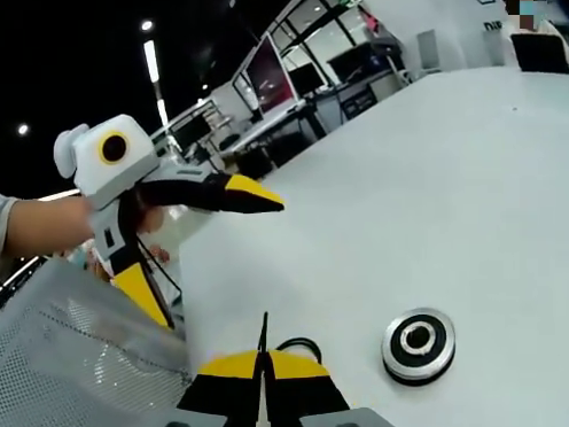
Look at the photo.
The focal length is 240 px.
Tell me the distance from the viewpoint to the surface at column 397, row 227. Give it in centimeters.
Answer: 20.6 cm
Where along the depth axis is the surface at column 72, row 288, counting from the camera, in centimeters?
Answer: 18.4 cm
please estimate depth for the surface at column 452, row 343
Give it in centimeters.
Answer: 8.6 cm
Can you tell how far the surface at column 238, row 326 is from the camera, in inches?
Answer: 8.0 in
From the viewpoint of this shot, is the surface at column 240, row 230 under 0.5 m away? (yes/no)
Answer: yes
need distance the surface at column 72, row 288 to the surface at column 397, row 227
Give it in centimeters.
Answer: 34.7 cm
